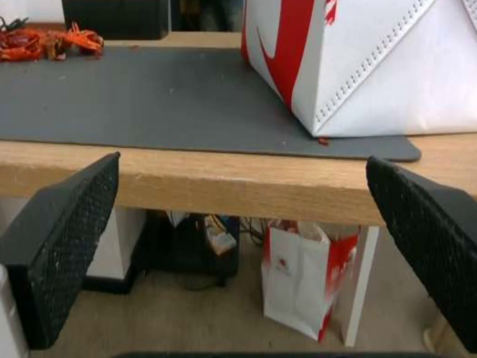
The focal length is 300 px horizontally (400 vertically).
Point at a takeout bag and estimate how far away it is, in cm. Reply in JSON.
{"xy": [304, 263], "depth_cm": 94.5}
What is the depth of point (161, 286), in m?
1.177
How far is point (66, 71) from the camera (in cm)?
44.2
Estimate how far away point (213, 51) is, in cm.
55.0
